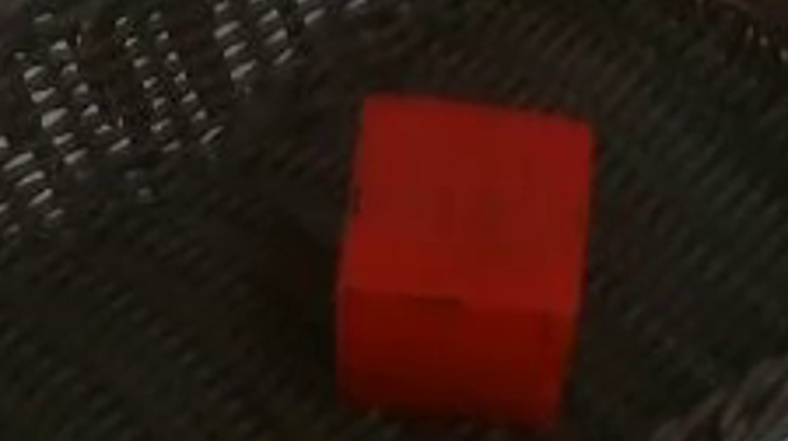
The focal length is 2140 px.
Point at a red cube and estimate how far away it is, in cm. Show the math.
Pixel: (471, 194)
Endpoints: (441, 415), (486, 106)
Size in pixels = √((486 − 441)² + (415 − 106)²) = 312 px
True size ≈ 6.7 cm
Distance = focal length × true size / size in pixels = 2140 × 6.7 / 312 = 46.0 cm
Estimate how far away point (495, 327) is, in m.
0.437
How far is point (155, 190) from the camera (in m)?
0.506
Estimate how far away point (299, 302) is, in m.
0.492
